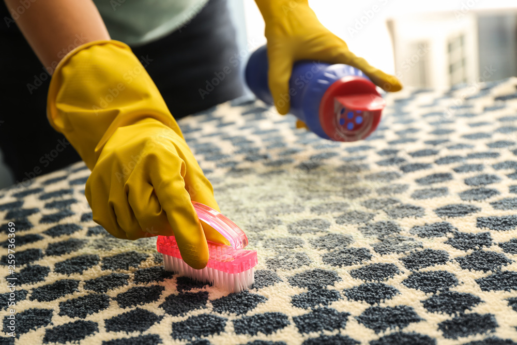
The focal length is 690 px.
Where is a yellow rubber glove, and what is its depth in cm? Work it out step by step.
Location: (131, 149)
Opposite edges: (75, 50), (199, 267)
Size in pixels = sqrt((199 - 75)**2 + (267 - 50)**2) = 250 px
Real size ~ 27.3 cm
Distance = focal length * real size / size in pixels = 690 * 27.3 / 250 = 75.3 cm
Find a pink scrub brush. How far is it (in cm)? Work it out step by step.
Location: (220, 255)
Opposite edges: (158, 237), (253, 267)
Size in pixels = sqrt((253 - 158)**2 + (267 - 237)**2) = 100 px
Real size ~ 10.1 cm
Distance = focal length * real size / size in pixels = 690 * 10.1 / 100 = 69.7 cm
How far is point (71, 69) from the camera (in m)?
0.798
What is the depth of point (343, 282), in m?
0.689
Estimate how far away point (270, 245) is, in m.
0.773
